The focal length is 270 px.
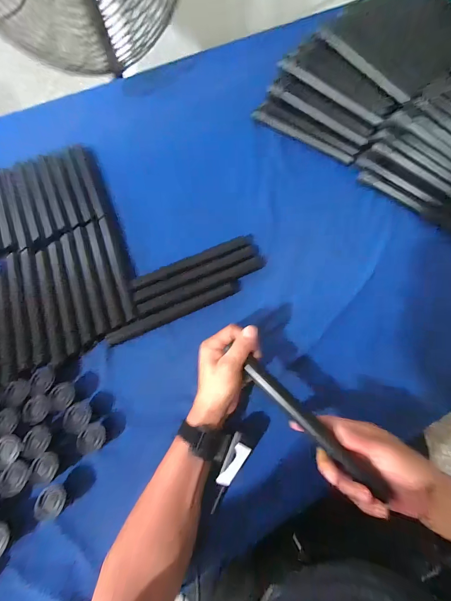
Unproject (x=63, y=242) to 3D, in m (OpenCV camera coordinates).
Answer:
(-0.307, -0.110, 0.506)

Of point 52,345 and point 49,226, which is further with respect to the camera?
point 49,226

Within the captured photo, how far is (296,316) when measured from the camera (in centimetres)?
45.8

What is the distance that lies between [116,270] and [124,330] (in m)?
0.119

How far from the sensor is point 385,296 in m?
0.460

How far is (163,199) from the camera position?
563 mm

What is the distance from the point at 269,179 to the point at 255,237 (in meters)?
0.154

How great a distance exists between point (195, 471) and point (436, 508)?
0.268 m

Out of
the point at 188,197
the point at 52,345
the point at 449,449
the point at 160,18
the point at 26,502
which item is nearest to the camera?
the point at 26,502

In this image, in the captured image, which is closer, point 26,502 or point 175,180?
point 26,502

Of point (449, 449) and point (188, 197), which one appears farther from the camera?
point (449, 449)

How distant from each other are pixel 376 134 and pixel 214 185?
1.131 feet

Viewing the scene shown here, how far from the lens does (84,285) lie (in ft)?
1.526

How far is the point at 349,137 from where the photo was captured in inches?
22.10

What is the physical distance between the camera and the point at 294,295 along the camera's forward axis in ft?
1.559

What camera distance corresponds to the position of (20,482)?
34.4 cm

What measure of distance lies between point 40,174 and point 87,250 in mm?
245

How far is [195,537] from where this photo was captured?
32.7cm

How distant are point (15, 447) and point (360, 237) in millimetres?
644

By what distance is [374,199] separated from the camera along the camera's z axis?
0.530 meters

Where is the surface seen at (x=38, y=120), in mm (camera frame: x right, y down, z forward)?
(-507, -490, 724)

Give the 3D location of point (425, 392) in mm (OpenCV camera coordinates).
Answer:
(313, 144, 416)

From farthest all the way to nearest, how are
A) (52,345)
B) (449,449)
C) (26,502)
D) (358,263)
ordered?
(449,449)
(358,263)
(52,345)
(26,502)
